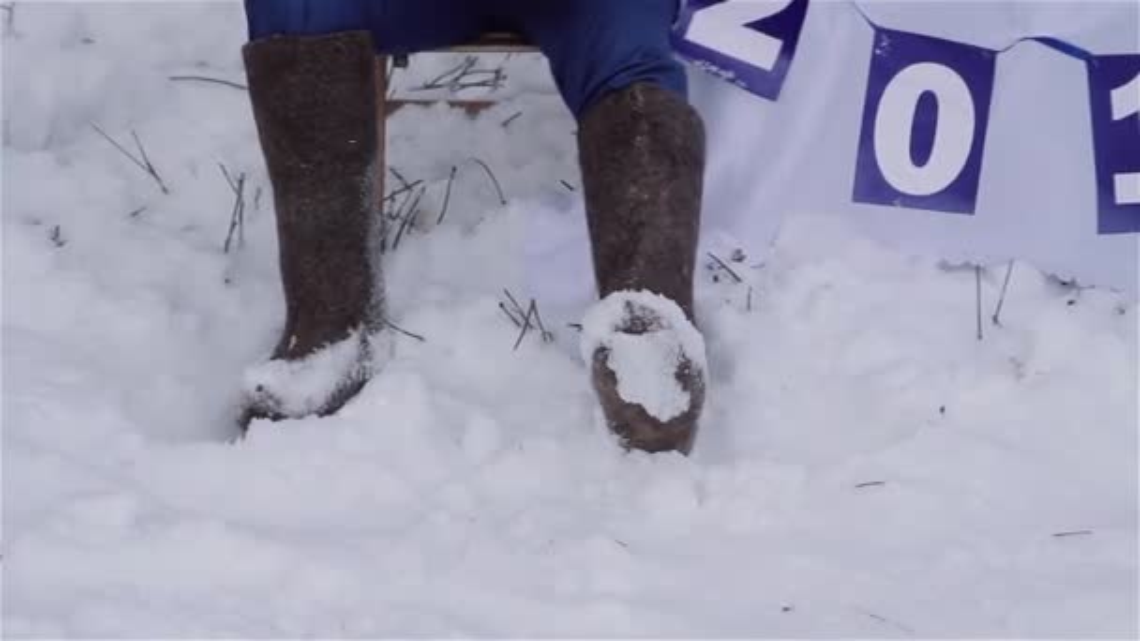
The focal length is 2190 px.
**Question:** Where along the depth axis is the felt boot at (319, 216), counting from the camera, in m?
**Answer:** Roughly 2.093 metres from the viewpoint.

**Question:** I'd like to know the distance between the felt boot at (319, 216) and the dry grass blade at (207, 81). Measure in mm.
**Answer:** They're about 568 millimetres apart.

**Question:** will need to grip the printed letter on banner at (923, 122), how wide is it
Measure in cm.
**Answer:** About 13.2 centimetres.

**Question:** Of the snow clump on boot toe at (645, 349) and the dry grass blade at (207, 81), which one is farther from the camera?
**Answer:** The dry grass blade, it's more distant.

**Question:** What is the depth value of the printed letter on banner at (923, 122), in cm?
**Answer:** The camera is 236.4 centimetres from the printed letter on banner at (923, 122).

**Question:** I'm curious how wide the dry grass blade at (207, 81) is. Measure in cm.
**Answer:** Somewhere near 0.4 centimetres.

